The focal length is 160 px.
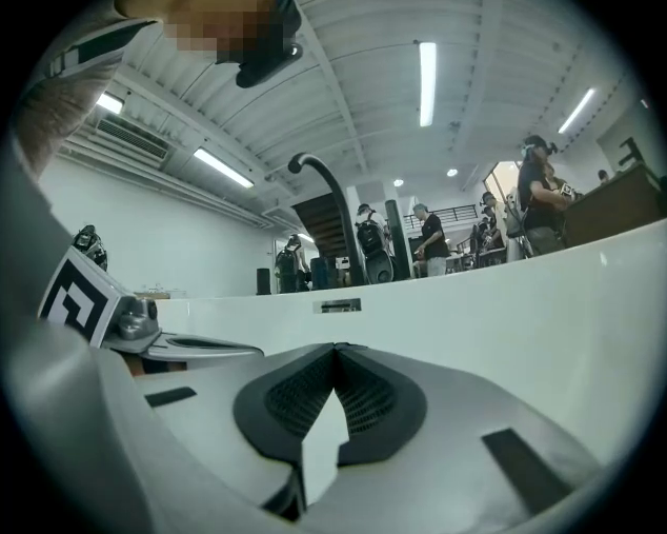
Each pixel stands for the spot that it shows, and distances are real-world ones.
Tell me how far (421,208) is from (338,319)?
2.29m

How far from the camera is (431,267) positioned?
5.981ft

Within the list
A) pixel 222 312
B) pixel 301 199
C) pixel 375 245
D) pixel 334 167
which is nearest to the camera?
pixel 222 312

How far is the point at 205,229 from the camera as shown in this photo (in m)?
2.89

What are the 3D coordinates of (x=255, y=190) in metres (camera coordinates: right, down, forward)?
(-1.756, -1.722, 3.146)

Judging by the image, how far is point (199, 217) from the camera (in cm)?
274.1

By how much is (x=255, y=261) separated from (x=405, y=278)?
4.53 meters

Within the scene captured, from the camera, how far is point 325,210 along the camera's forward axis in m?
3.96

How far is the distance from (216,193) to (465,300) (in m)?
4.30

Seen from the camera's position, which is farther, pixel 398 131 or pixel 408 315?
pixel 398 131

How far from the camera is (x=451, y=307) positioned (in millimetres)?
269

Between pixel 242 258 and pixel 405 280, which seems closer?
pixel 405 280

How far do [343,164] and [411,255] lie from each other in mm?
2138

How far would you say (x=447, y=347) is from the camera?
0.852ft

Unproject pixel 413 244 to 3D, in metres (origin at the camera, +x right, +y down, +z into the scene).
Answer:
(1.425, -0.390, 2.629)

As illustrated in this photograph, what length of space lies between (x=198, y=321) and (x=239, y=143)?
267.5cm

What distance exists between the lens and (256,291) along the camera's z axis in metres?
4.11

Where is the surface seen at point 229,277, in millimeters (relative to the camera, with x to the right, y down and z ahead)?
(-2467, 255, 3393)

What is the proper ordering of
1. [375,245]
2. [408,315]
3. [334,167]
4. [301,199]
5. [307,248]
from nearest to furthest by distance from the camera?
[408,315], [375,245], [334,167], [301,199], [307,248]

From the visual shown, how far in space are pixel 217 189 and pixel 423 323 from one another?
411.6 cm

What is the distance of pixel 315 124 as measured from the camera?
6.044 ft

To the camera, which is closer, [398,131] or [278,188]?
[398,131]

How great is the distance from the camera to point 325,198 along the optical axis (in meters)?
3.71
